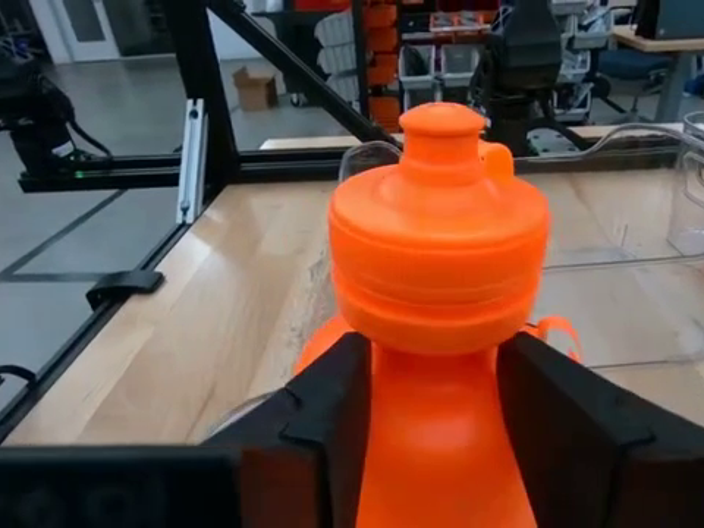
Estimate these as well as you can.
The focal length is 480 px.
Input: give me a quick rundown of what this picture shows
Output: A black gripper is around an orange squeeze-style bottle above a light wood tabletop, with clear containers nearby and robot arms and storage bins in a workshop behind.
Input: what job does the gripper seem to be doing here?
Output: Gripping or picking up a bottle
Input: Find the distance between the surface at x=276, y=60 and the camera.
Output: Looks like 53.5 centimetres.
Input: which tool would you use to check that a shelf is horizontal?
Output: A spirit level
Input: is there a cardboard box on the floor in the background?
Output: Yes, there's a cardboard box on the floor at the back.
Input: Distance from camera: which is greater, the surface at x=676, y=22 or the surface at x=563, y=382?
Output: I'd go with the surface at x=676, y=22.
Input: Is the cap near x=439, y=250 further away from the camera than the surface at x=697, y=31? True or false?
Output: False
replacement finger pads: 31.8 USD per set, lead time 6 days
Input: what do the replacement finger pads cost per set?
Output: 31.8 USD
